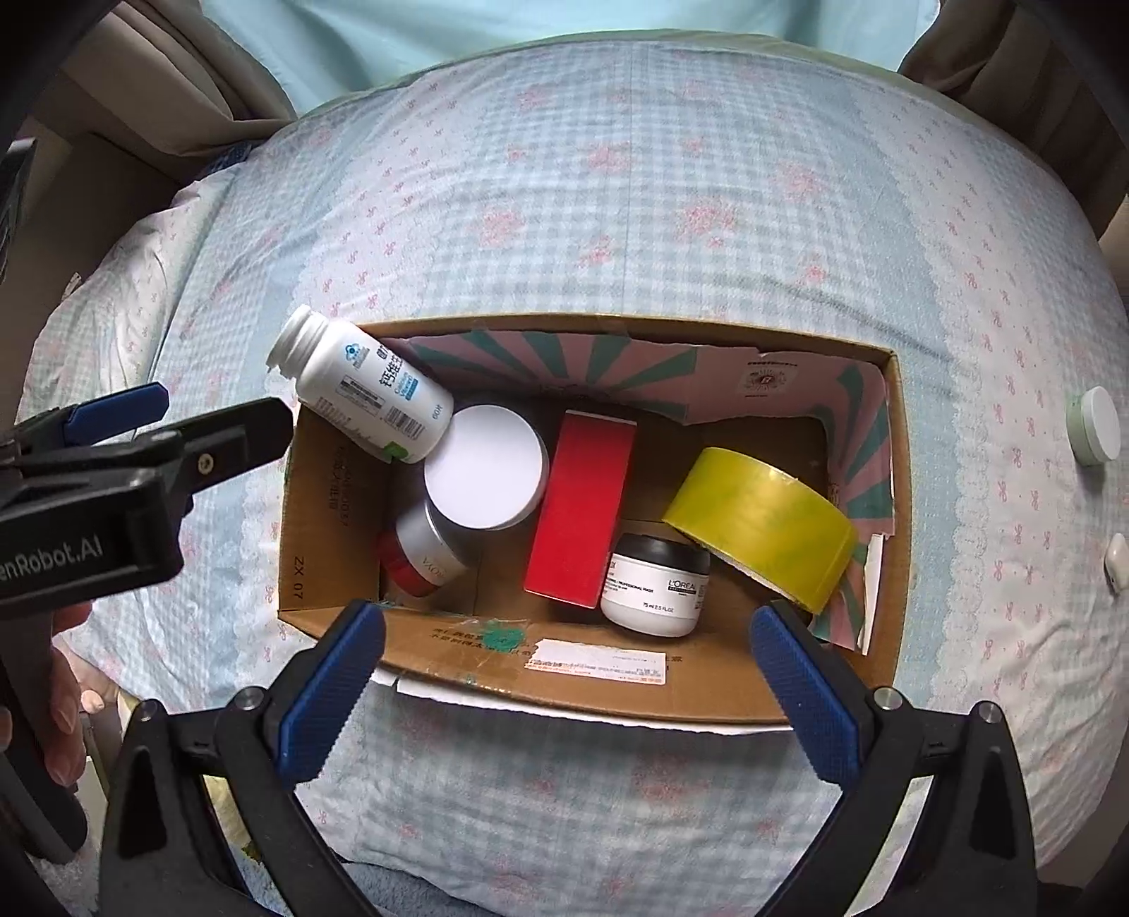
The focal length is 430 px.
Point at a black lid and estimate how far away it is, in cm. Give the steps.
Location: (691, 559)
Opposite edges: (617, 542), (709, 562)
Apparent size = sqrt((709 - 617)^2 + (562 - 542)^2) = 94 px
Physical size: about 5.1 cm
Distance from the camera = focal length * physical size / apparent size = 430 * 5.1 / 94 = 23.3 cm
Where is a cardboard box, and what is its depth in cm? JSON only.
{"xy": [343, 494], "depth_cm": 25.1}
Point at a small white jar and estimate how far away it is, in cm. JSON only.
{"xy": [346, 377], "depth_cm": 19.2}
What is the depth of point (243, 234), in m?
0.422
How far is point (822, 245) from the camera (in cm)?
25.1
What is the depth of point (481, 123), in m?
0.343
